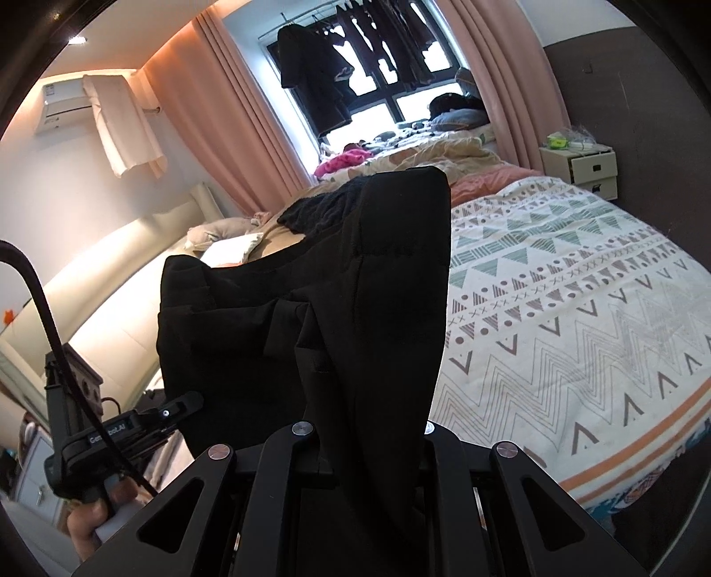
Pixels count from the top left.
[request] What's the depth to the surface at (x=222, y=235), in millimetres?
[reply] Depth: 1394 mm.
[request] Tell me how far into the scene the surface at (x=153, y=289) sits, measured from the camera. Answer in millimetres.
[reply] 1055 mm, roughly.
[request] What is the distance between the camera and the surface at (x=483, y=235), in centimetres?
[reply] I'd say 68.3 cm.
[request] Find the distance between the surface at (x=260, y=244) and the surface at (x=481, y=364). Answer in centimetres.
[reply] ~120.8 cm
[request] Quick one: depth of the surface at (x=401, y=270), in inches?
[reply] The surface at (x=401, y=270) sits about 3.0 in away.
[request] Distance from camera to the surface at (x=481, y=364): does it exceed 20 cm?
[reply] yes
